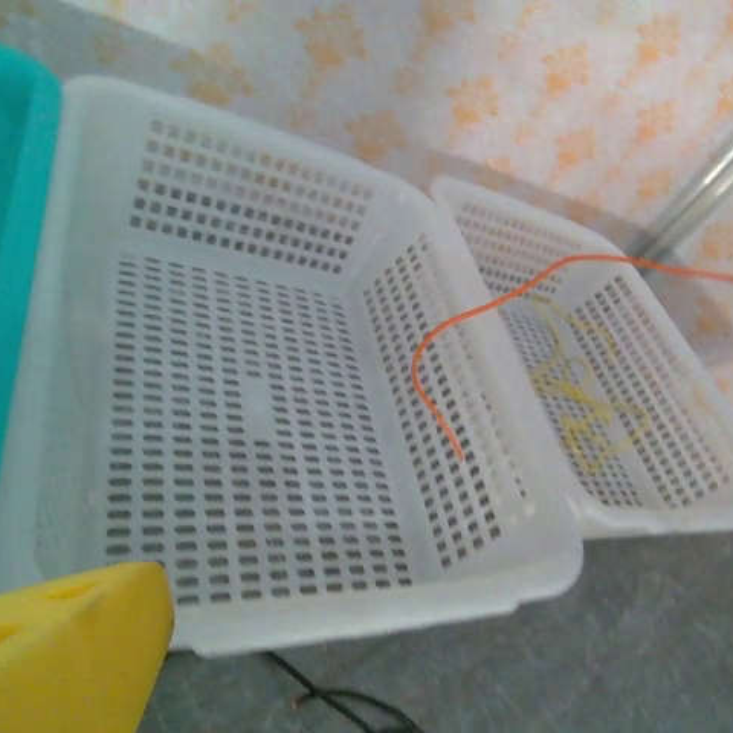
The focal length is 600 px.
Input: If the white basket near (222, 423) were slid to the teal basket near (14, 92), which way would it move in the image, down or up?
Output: up
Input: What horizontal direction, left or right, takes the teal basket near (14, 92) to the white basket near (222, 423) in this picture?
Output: right
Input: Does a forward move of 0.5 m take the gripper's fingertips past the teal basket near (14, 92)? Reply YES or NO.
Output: YES
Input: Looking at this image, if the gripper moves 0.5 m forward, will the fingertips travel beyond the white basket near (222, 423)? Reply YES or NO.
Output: YES
